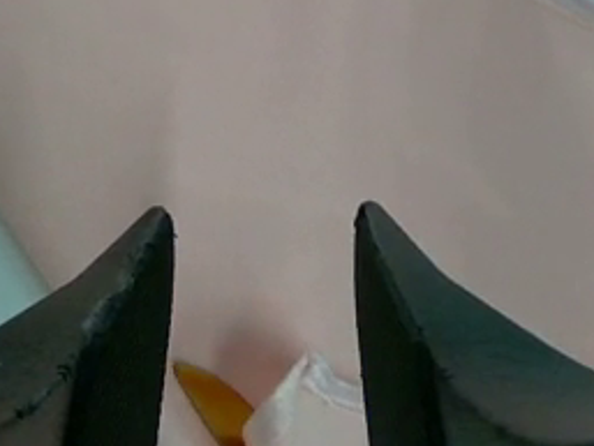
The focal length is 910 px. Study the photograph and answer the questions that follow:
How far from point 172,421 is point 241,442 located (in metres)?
0.024

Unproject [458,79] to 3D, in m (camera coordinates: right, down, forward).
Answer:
(0.058, -0.052, 0.324)

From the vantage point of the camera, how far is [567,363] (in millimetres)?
91

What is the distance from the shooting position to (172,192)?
0.756 feet

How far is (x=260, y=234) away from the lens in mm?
252

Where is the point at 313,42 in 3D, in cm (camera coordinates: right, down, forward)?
(0.5, -5.5, 27.1)

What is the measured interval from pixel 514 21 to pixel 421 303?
0.272 metres

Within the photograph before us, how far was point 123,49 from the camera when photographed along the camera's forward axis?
0.730ft

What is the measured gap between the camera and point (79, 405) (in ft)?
0.261

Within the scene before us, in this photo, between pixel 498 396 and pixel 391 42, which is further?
pixel 391 42

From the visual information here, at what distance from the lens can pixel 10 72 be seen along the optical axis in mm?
200

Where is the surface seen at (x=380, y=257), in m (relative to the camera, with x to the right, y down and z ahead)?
(0.011, 0.004, 0.123)

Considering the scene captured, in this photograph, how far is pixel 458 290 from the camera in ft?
0.368

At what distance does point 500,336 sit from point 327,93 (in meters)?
0.185

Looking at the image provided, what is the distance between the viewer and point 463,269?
317 millimetres

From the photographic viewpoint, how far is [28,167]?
0.664 ft

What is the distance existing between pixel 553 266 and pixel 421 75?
0.330 ft

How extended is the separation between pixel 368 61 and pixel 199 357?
4.43 inches

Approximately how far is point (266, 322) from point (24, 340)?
0.525ft
